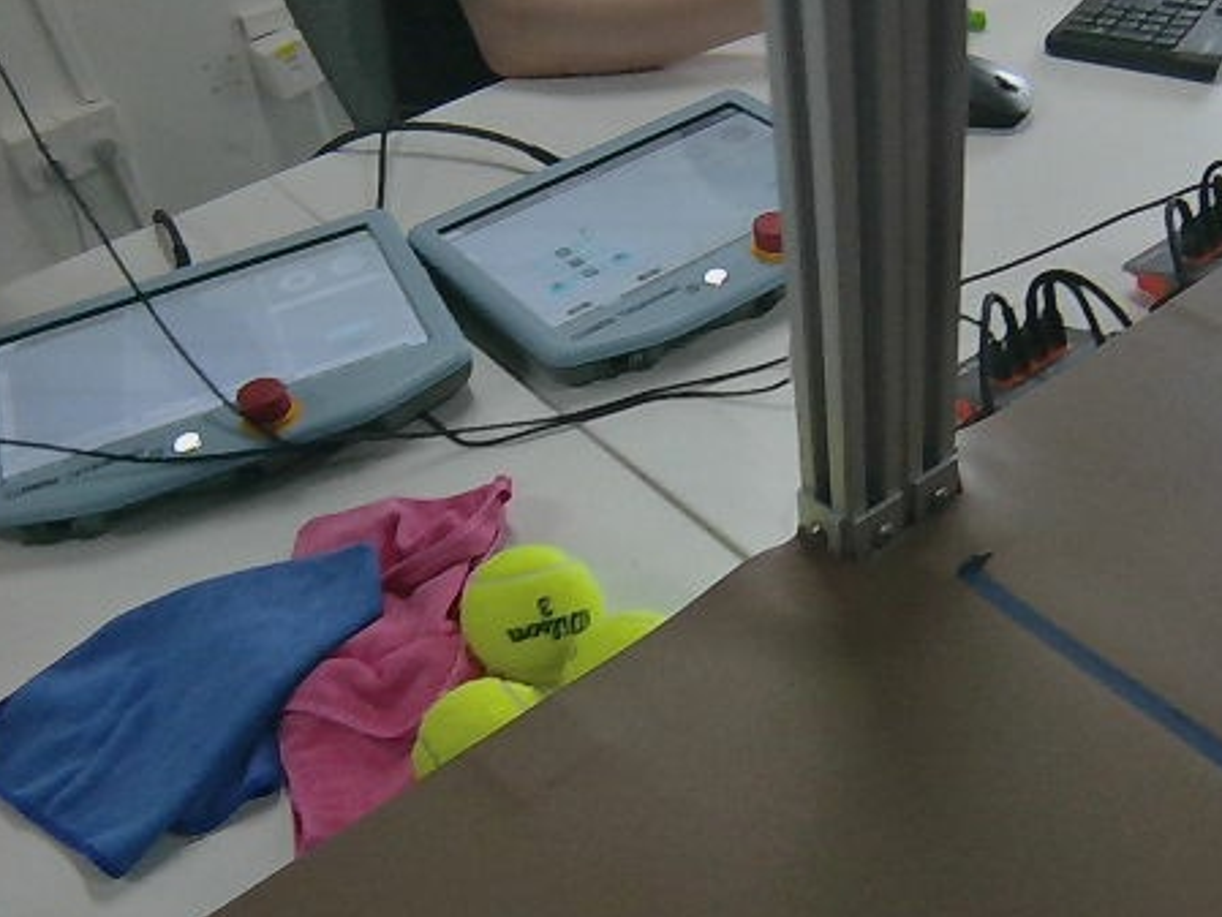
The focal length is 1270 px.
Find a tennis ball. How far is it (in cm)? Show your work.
Pixel: (469, 714)
Edges: (414, 748), (515, 683)
Size in pixels = √((515 − 414)² + (748 − 683)²) = 120 px
Actual size ≈ 5.0 cm
Depth = focal length × actual size / size in pixels = 1270 × 5.0 / 120 = 52.9 cm
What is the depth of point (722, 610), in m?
0.501
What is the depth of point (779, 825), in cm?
42.9
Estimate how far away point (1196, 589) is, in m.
0.489
